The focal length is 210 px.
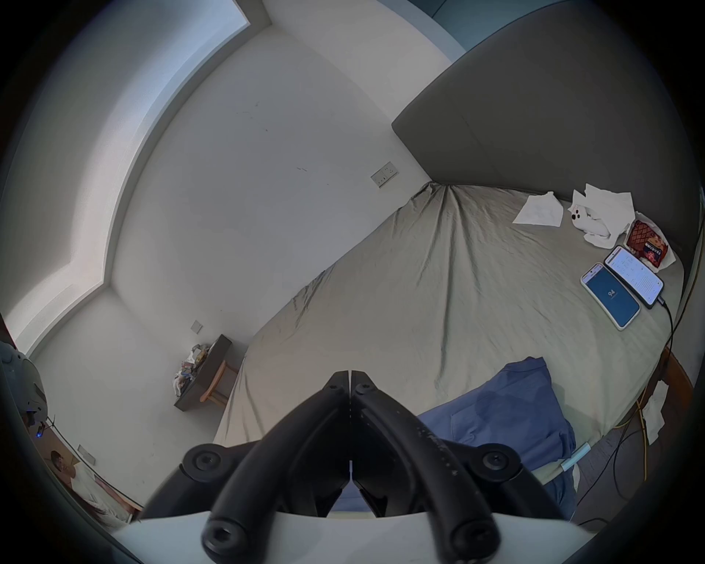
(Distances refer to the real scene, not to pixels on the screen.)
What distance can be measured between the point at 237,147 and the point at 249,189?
33.1cm

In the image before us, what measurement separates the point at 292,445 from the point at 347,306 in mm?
861

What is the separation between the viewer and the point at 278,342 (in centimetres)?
119.8

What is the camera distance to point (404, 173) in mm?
1280

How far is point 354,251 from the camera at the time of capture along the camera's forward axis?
54.64 inches

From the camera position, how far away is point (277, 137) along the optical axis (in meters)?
1.113

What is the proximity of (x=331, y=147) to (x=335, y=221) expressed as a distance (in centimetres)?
51.3

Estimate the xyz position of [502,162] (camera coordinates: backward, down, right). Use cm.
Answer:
(-52.4, -41.7, 52.2)

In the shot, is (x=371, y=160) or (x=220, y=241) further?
(x=220, y=241)

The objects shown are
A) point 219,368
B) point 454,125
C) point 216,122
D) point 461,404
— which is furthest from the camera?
point 219,368

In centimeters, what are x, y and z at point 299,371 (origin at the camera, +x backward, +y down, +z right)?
(-79.8, 37.1, -22.2)

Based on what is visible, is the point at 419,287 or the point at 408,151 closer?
the point at 419,287

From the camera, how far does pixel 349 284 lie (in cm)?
106.3

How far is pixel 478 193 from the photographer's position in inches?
29.90

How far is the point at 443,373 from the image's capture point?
39.0cm

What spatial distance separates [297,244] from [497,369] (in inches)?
54.91

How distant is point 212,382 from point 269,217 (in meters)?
1.405

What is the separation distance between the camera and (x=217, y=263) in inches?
57.23

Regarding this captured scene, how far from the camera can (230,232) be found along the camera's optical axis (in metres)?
1.361

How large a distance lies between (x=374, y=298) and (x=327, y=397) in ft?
2.383

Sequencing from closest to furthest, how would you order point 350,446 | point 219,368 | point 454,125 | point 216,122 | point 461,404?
point 350,446
point 461,404
point 454,125
point 216,122
point 219,368

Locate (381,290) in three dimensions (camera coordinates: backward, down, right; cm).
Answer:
(-80.7, 3.2, 11.2)

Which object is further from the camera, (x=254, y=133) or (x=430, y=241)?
(x=254, y=133)
